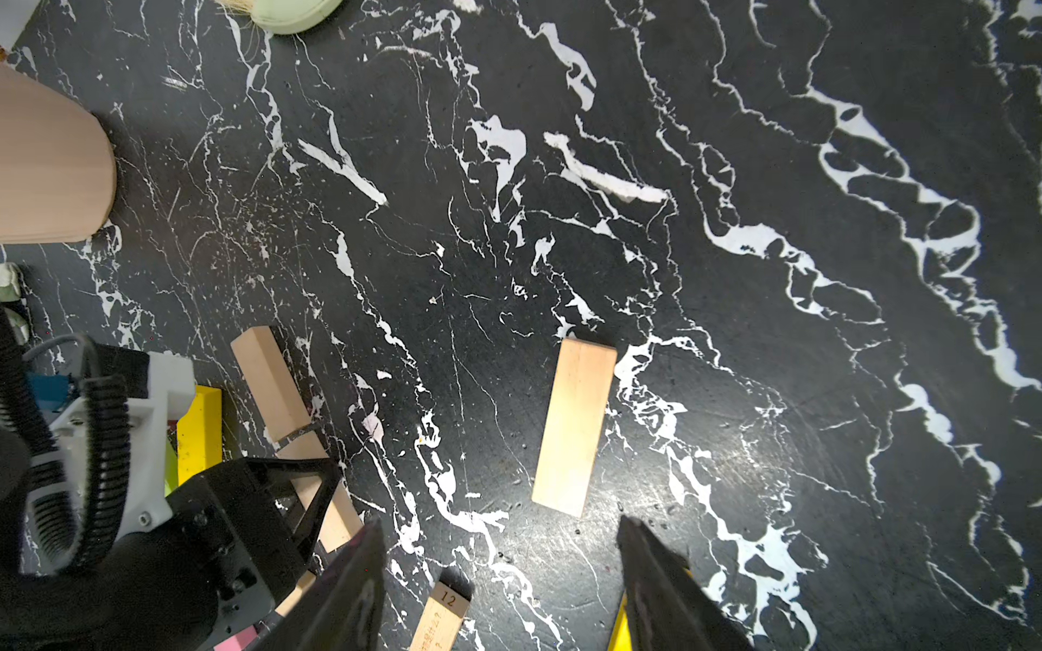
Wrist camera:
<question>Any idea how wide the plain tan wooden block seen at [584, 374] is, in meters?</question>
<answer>roughly 0.029 meters</answer>
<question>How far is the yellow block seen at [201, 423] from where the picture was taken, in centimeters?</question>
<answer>That's 27.9 centimeters.</answer>
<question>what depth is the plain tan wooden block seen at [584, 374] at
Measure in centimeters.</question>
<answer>The camera is 19.5 centimeters from the plain tan wooden block seen at [584, 374].</answer>
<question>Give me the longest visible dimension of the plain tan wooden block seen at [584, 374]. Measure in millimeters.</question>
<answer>Approximately 90 millimeters.</answer>
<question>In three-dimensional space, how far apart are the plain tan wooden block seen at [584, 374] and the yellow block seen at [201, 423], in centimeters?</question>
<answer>About 29.2 centimeters, straight-line.</answer>
